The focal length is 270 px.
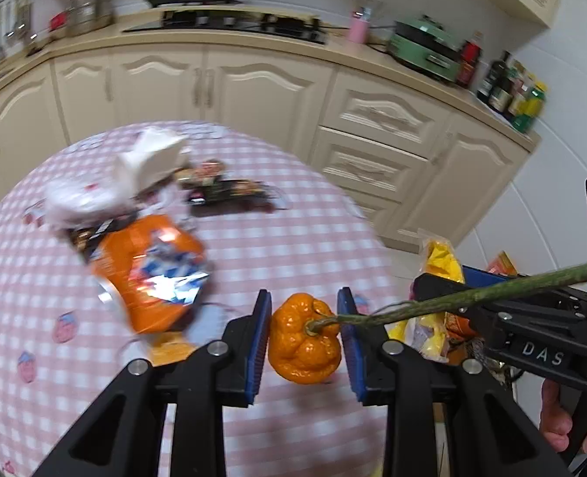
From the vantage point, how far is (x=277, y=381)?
186mm

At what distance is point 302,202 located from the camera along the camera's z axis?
31.3 cm

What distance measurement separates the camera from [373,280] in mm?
261

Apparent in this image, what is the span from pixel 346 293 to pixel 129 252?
178mm

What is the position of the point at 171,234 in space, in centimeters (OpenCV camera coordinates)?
(-9.8, -0.3, 20.2)

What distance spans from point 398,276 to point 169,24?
1430mm

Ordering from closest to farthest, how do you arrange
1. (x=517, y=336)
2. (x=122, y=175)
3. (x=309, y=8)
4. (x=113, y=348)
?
(x=517, y=336) → (x=113, y=348) → (x=122, y=175) → (x=309, y=8)

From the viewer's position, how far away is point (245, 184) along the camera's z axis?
30.4cm

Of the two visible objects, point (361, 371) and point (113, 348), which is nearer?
point (361, 371)

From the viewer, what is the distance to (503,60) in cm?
63.6

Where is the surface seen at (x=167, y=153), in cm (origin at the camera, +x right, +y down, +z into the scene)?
(-14.5, -9.6, 27.3)

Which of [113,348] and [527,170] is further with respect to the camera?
[527,170]

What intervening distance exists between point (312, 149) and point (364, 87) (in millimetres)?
284

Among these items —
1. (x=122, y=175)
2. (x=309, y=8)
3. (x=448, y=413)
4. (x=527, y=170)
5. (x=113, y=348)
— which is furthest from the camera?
(x=309, y=8)

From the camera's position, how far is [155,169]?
266 millimetres

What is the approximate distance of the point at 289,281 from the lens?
0.803 feet

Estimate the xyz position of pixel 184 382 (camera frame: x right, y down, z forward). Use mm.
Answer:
(-30, 40, 63)

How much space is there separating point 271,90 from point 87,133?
0.884 meters

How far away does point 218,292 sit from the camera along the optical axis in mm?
225

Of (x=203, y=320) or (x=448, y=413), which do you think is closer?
(x=448, y=413)

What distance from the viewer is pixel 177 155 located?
0.287 m

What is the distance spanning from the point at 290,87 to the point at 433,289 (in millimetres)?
764

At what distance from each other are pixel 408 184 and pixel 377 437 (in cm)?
93.2
